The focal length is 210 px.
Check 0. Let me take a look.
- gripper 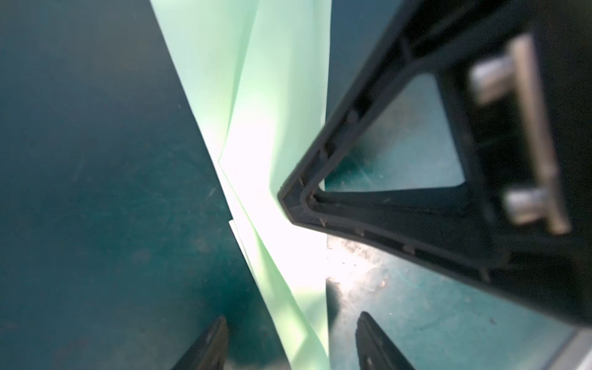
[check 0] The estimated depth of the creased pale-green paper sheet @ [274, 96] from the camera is 9.9 cm.
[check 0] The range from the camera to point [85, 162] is 8.5 cm.
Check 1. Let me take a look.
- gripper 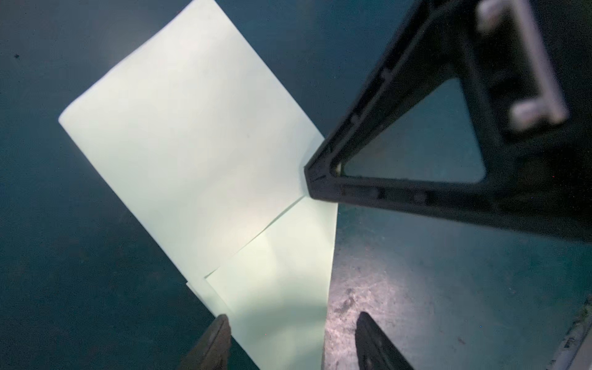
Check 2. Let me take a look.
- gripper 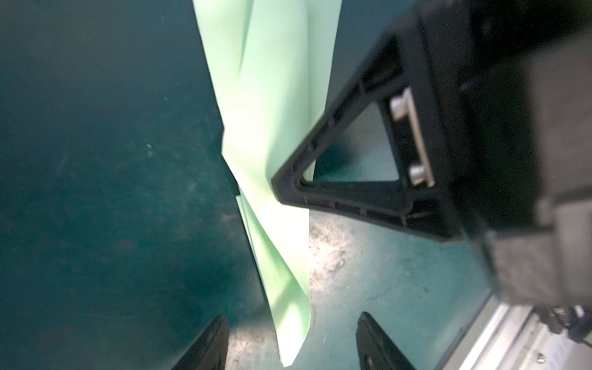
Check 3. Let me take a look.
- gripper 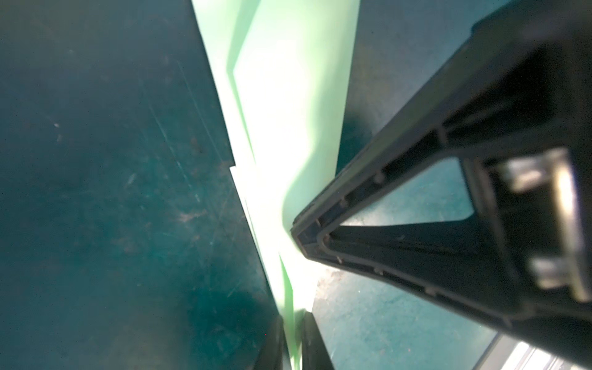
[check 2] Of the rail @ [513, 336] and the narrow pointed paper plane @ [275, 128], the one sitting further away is the rail.
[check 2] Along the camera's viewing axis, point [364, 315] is 8.7 cm out.
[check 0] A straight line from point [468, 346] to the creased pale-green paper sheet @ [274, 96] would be 17.5 cm long.
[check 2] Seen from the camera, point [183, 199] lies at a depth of 10.5 cm.
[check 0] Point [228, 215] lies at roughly 9.6 cm from the camera.
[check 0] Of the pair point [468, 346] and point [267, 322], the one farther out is point [468, 346].
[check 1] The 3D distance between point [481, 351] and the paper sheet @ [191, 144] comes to 22.8 cm.
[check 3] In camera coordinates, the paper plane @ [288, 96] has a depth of 9.0 cm.
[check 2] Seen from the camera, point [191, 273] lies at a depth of 10.7 cm.
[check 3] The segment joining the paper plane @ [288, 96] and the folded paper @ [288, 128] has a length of 1.3 cm.
